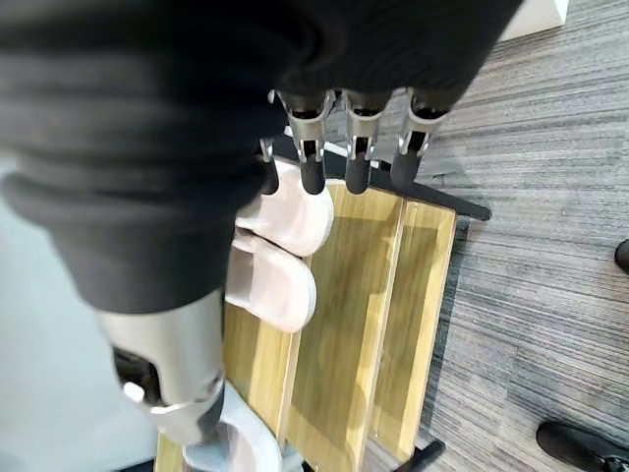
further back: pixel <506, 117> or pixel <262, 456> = Pixel <506, 117>
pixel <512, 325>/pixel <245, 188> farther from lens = Pixel <512, 325>
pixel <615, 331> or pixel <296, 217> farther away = Pixel <615, 331>
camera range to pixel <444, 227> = 574 mm
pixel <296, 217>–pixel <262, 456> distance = 264 mm
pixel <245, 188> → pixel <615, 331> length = 650 mm
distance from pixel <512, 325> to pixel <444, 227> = 217 mm
